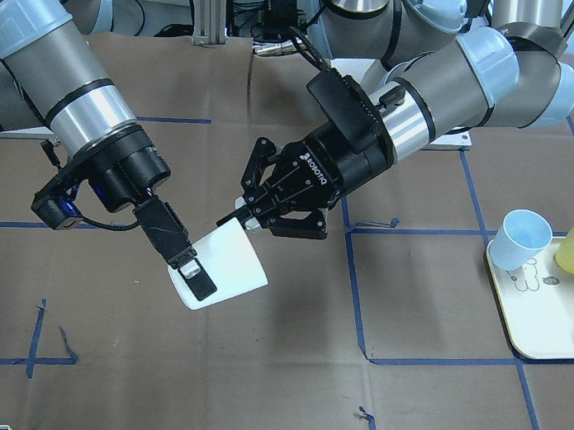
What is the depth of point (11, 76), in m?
0.613
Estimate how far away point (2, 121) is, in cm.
63.1
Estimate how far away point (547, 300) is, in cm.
93.1
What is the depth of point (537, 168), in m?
1.077
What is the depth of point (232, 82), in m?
1.142
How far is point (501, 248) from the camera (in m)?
0.921
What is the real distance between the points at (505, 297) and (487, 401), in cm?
18.1
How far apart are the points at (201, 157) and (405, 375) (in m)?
0.522
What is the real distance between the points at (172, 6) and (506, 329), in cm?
195.0
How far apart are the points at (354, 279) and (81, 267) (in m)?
0.442
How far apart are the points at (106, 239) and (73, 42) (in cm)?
45.1
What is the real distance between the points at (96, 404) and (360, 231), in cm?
51.1
